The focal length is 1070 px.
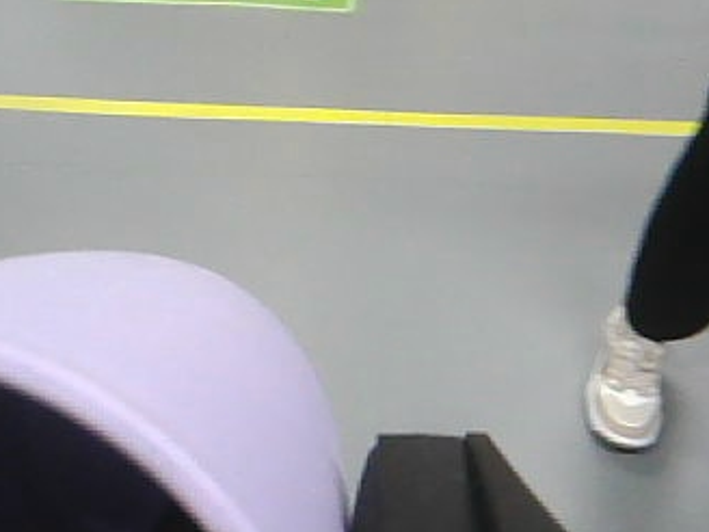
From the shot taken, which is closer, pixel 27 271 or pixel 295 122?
pixel 27 271

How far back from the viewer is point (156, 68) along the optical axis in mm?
2424

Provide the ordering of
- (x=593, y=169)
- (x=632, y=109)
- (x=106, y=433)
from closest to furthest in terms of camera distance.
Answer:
(x=106, y=433) < (x=593, y=169) < (x=632, y=109)

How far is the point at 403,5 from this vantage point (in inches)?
106.51

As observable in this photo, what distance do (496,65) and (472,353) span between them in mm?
953

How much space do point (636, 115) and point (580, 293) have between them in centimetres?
62.7

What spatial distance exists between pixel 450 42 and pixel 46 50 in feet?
3.13

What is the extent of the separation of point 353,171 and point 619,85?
702mm

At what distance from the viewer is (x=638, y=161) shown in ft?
7.18

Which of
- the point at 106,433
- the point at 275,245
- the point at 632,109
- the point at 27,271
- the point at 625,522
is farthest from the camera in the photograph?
the point at 632,109

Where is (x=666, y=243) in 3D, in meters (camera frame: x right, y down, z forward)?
(0.433, -0.032, 1.499)

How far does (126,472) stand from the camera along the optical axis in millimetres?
156

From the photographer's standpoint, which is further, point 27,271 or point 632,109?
point 632,109

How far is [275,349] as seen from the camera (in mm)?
126

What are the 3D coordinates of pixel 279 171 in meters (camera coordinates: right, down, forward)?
(-0.149, -0.189, 2.123)

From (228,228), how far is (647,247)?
788mm

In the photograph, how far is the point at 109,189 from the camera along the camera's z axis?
206.4cm

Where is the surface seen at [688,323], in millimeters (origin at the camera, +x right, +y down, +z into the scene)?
(477, 81, 1551)

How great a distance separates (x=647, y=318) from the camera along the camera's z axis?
1579mm

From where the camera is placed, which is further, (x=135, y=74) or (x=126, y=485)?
(x=135, y=74)

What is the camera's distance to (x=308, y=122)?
226.5 centimetres

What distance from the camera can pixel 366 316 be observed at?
1808 mm

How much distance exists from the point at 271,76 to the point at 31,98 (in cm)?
52.9
